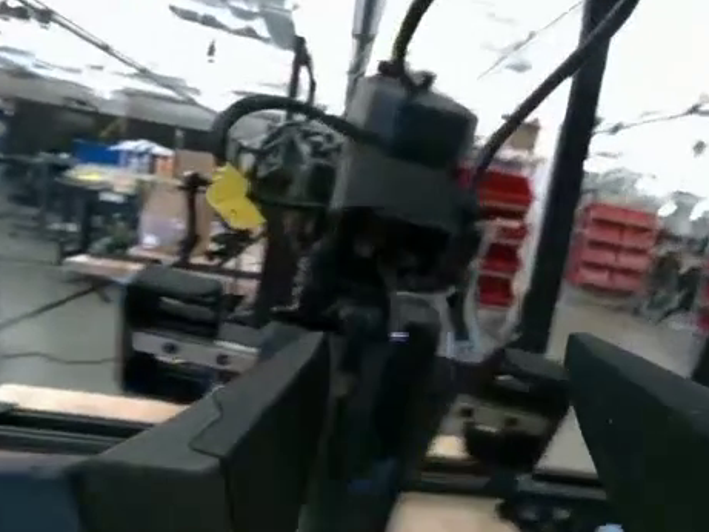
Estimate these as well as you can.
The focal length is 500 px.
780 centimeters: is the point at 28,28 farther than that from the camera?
No.

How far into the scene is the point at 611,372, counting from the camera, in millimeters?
83 millimeters.

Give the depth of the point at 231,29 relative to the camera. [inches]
183.1 inches.

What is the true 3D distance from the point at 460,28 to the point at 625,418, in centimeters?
489.5 centimeters.

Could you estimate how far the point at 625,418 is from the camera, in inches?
3.1 inches.

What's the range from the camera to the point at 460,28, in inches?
172.5 inches.

